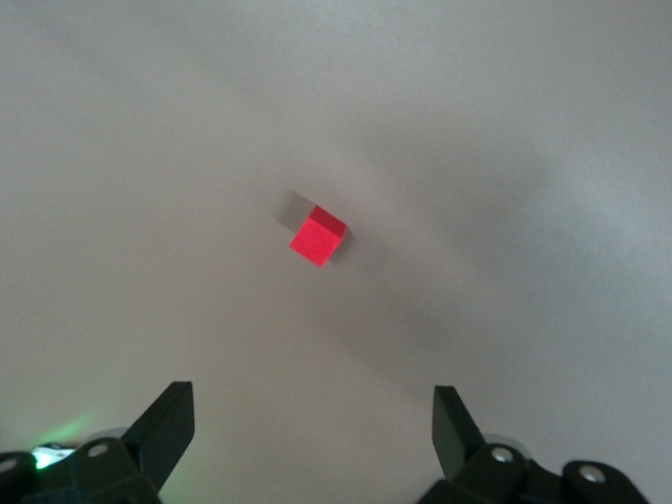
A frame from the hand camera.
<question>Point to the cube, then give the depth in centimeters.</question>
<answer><318, 237>, 34.7 centimeters</answer>
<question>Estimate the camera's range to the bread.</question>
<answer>Bread not visible.</answer>
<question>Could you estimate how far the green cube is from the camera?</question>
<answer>Not visible.</answer>
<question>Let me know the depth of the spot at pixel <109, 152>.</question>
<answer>37.9 centimeters.</answer>
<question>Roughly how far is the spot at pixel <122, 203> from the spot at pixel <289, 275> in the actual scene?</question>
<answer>18.0 centimeters.</answer>
